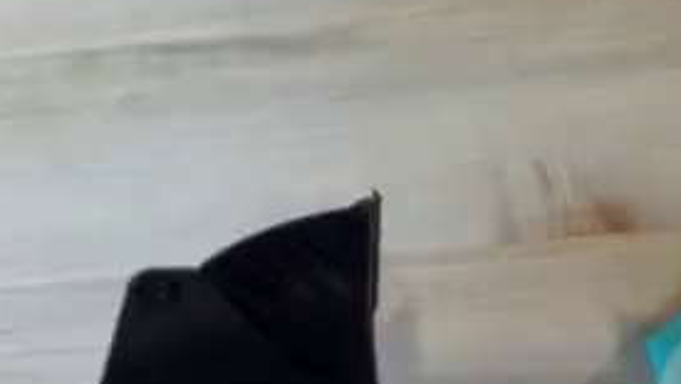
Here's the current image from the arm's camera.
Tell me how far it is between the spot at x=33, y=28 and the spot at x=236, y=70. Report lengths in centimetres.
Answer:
13.0 cm
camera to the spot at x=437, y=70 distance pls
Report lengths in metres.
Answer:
0.516 m
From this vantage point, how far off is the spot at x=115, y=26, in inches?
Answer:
21.6 in
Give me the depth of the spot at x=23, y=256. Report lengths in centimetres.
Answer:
51.2 cm
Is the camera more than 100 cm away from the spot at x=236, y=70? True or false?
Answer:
false
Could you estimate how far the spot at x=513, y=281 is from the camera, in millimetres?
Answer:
477 mm
